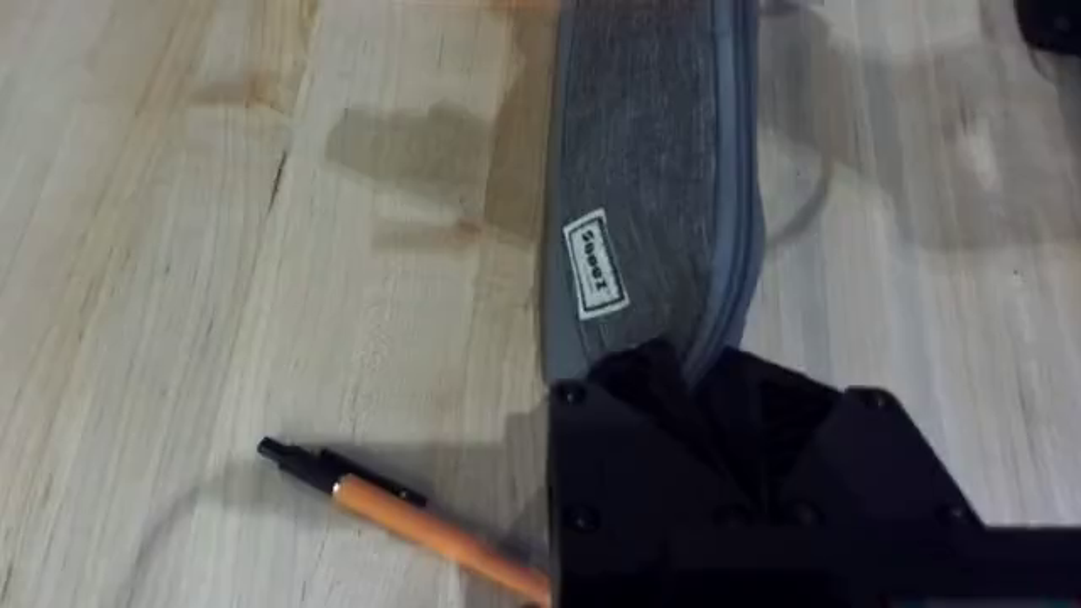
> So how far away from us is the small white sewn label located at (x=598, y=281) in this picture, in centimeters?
Approximately 22.4 cm.
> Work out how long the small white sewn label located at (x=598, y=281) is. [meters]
I'd guess 0.038 m.
